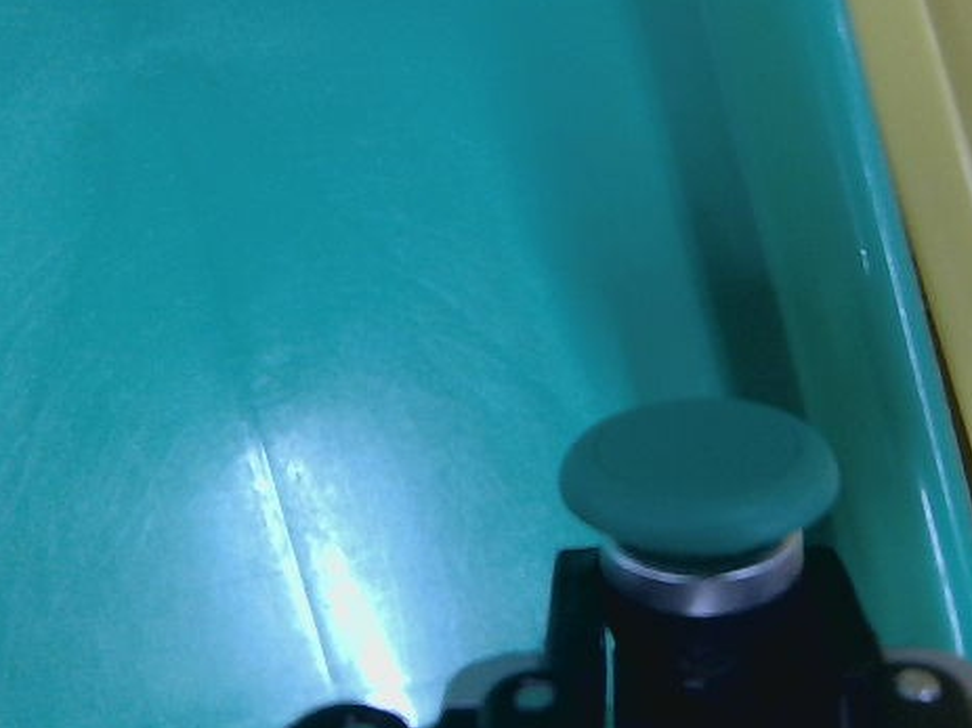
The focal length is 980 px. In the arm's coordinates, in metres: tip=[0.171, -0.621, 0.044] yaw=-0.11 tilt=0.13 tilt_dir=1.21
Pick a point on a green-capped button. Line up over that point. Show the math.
Green-capped button: pixel (700, 481)
Going straight down, the gripper lands at: (695, 609)
Offset right in the image ≈ -0.001 m
Offset up in the image ≈ 0.026 m
Image right, in the arm's axes = (cos(yaw), sin(yaw)) = (cos(-0.11), sin(-0.11)) = (0.994, -0.110)
Image up, in the arm's axes = (-sin(yaw), cos(yaw)) = (0.110, 0.994)
Move = offset right × image right + offset up × image up = -0.001 × (0.994, -0.110) + 0.026 × (0.110, 0.994) = (0.002, 0.026) m
Target = tip + move = (0.171, -0.621) + (0.002, 0.026) = (0.173, -0.595) m
Length of the move = √(0.002² + 0.026²) = 0.026 m
Already lined up (within 0.02 m)? 0.026 ≥ 0.02, so no
